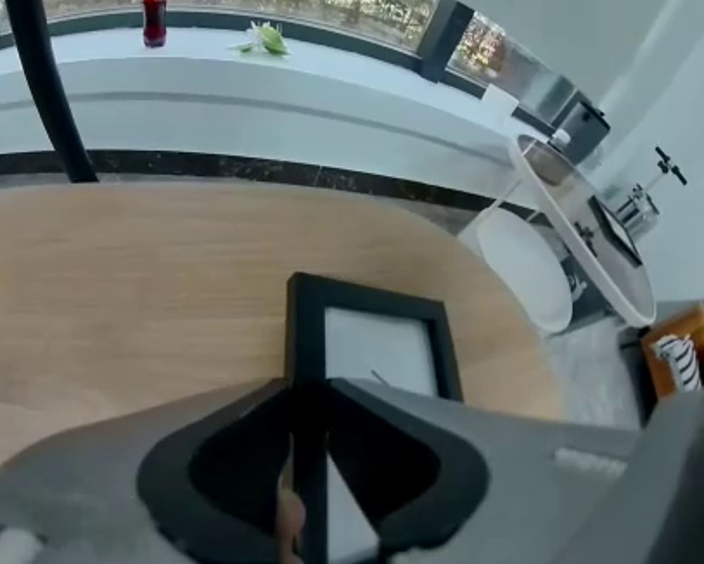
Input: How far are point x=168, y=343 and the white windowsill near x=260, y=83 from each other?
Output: around 620 millimeters
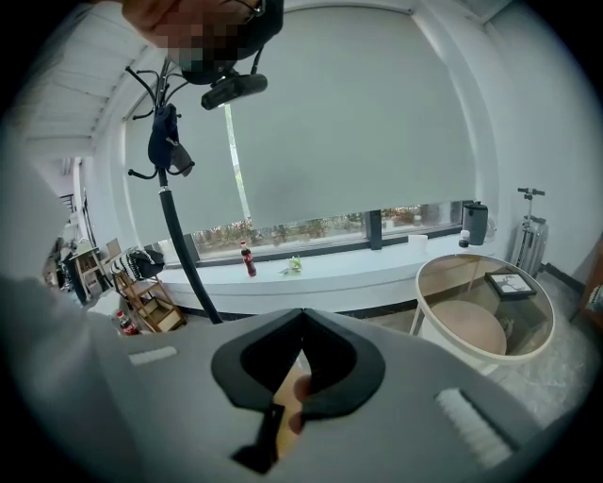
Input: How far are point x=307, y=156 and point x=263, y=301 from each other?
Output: around 941 millimeters
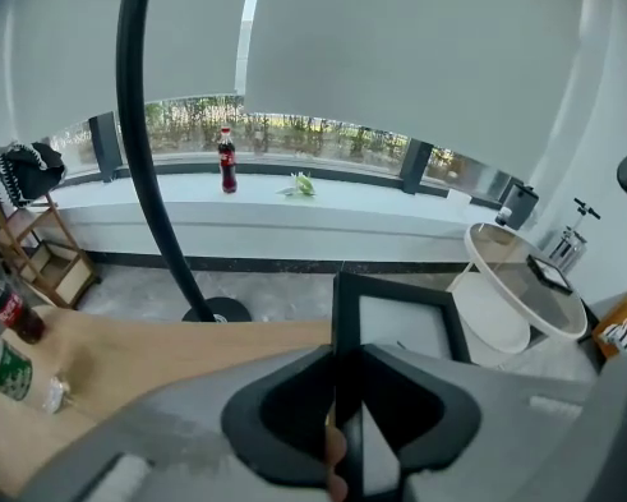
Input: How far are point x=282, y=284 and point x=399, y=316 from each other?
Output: around 801 millimeters
